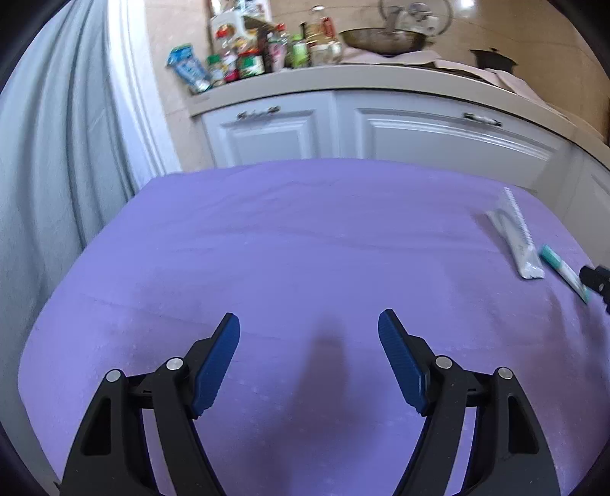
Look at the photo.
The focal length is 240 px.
Using depth, how far is point [170, 229] from point [407, 323]? Answer: 281 mm
Which sits in front relative to the camera, point [231, 174] or point [170, 229]? Answer: point [170, 229]
Guess how far point [185, 311] is from the lens. Answer: 168 mm
From point [230, 132], how far is point [287, 427]? Answer: 678 mm
Could you work out the distance between point [332, 229] and point [231, 174]? Answer: 219 mm
